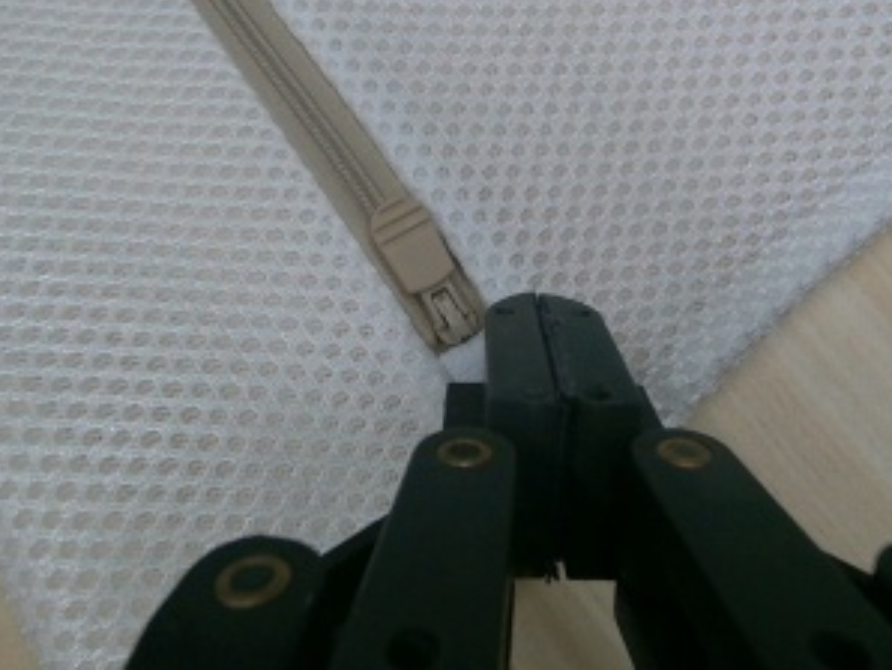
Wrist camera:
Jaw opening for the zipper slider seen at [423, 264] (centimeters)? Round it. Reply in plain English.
Edge to edge, the zipper slider seen at [423, 264] spans 1 centimeter.

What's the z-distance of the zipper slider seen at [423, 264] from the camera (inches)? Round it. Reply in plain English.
Seen from the camera, the zipper slider seen at [423, 264] lies at a depth of 5 inches.

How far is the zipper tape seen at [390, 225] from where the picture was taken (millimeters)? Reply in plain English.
The zipper tape seen at [390, 225] appears at a camera distance of 121 millimeters.

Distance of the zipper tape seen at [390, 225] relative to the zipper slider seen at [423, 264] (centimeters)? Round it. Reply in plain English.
Between the zipper slider seen at [423, 264] and the zipper tape seen at [390, 225], the distance is 1 centimeter.

